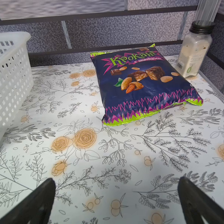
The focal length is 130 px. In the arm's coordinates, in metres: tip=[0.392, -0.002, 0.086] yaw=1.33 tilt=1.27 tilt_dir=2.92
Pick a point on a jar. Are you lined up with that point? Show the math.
Jar: at (194, 52)
Where the gripper would land, going straight down: (119, 208)
Offset right in the image: about 0.172 m
Offset up in the image: about 0.254 m
Image right, in the arm's axes = (cos(yaw), sin(yaw)) = (cos(1.33), sin(1.33)) = (0.238, 0.971)
Image up, in the arm's axes = (-sin(yaw), cos(yaw)) = (-0.971, 0.238)
Move = offset right * image right + offset up * image up = 0.172 * (0.238, 0.971) + 0.254 * (-0.971, 0.238) = (-0.206, 0.227) m
New position = tip + move = (0.392, -0.002) + (-0.206, 0.227) = (0.186, 0.225) m
Length of the move = sqrt((-0.206)^2 + 0.227^2) = 0.307 m
Lined up (within 0.02 m)? 0.307 >= 0.02, so no
